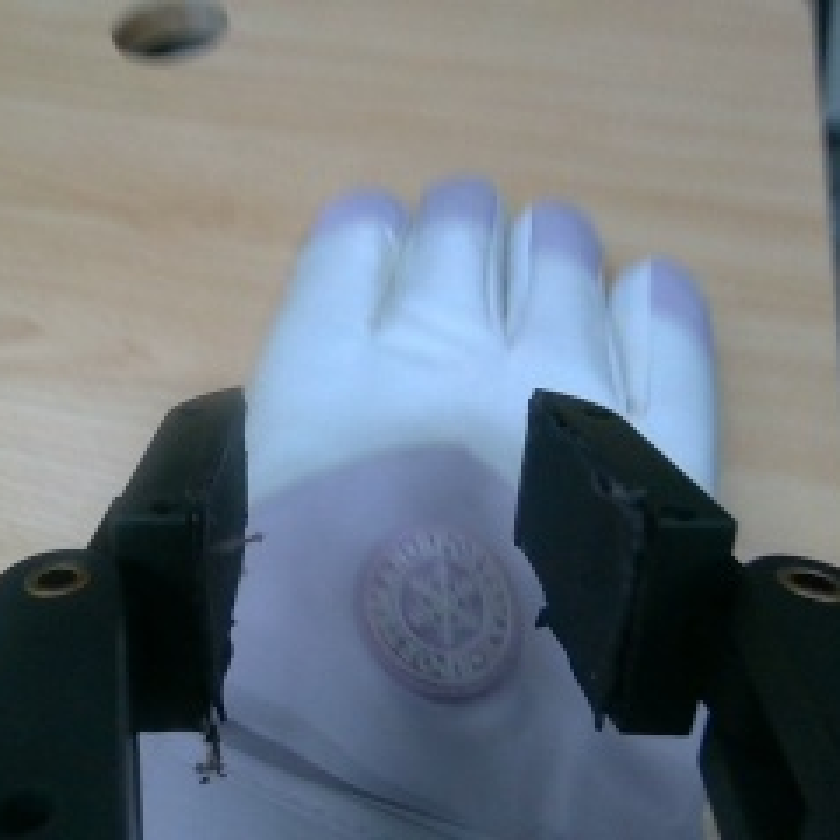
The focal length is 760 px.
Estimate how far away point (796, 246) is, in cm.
22.8
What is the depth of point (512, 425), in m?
0.15
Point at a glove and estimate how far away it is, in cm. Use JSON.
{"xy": [411, 726], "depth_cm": 12.4}
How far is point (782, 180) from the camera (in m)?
0.24
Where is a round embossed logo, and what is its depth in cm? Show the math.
Position in the image: (439, 610)
Edge pixels: (439, 530), (439, 698)
Size in pixels = 698 - 530 = 168 px
Real size ~ 2.9 cm
Depth = focal length * real size / size in pixels = 760 * 2.9 / 168 = 13.1 cm
